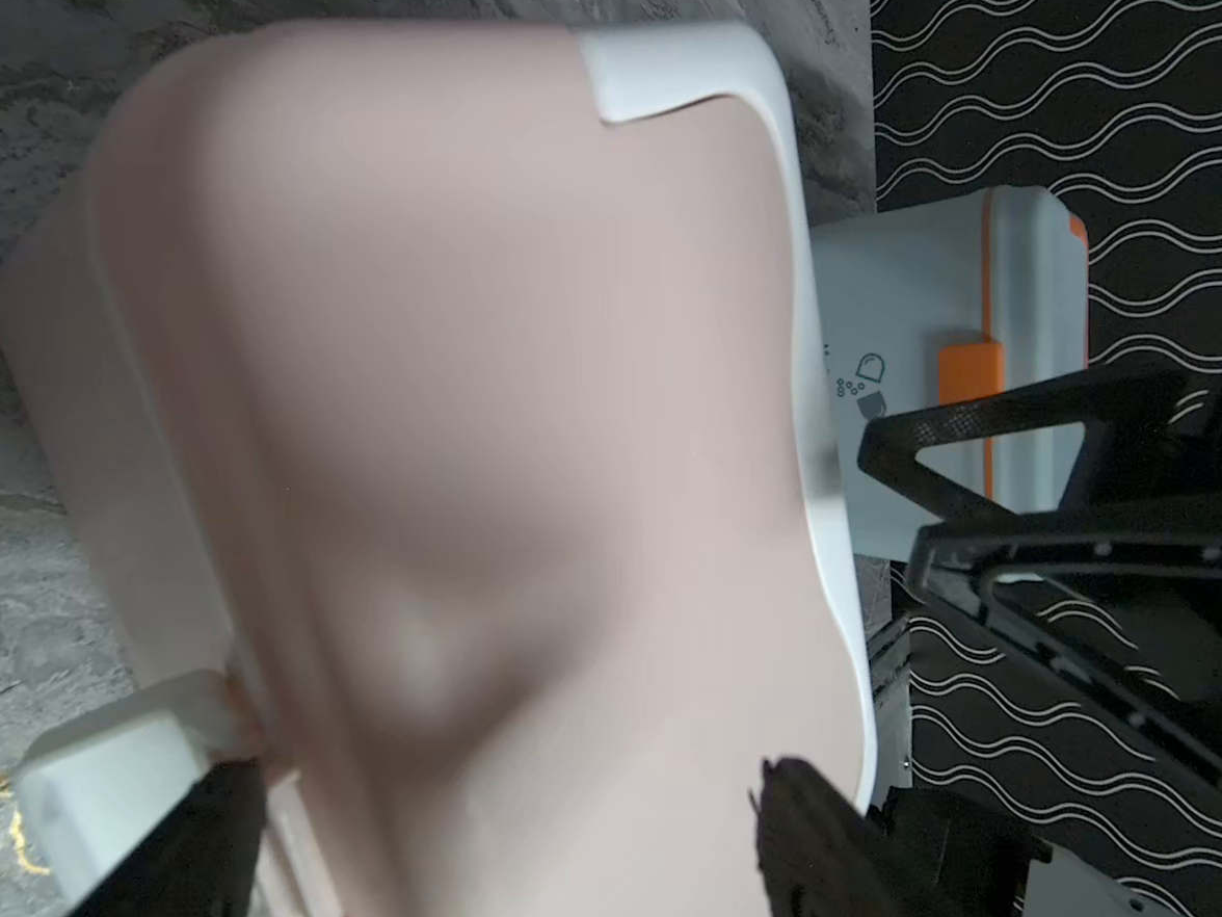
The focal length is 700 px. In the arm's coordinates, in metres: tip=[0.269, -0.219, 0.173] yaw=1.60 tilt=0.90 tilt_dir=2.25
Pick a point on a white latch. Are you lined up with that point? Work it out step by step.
White latch: pixel (107, 791)
Where the gripper would land if lowered vertically: (463, 777)
Offset right in the image ≈ -0.036 m
Offset up in the image ≈ -0.004 m
Image right, in the arm's axes = (cos(yaw), sin(yaw)) = (cos(1.60), sin(1.60)) = (-0.029, 1.000)
Image up, in the arm's axes = (-sin(yaw), cos(yaw)) = (-1.000, -0.029)
Move = offset right * image right + offset up * image up = -0.036 * (-0.029, 1.000) + (-0.004) * (-1.000, -0.029) = (0.005, -0.036) m
New position = tip + move = (0.269, -0.219) + (0.005, -0.036) = (0.274, -0.255) m
Distance to move = sqrt(0.005^2 + (-0.036)^2) = 0.036 m
Lined up (within 0.02 m)? 0.036 >= 0.02, so no
